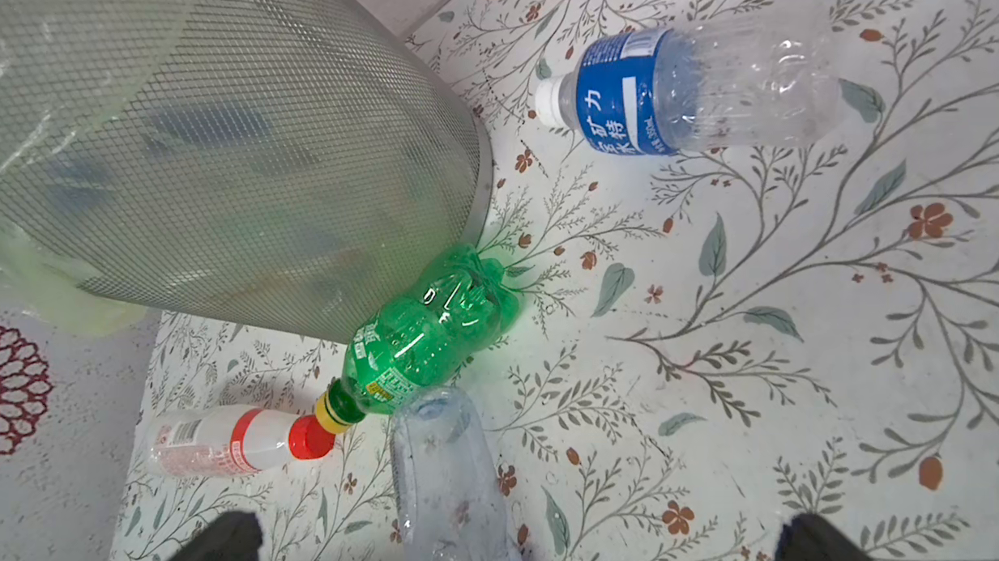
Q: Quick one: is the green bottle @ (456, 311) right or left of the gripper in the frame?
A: Left
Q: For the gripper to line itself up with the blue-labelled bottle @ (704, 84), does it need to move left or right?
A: Right
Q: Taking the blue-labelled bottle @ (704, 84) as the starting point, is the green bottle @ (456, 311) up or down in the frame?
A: Down
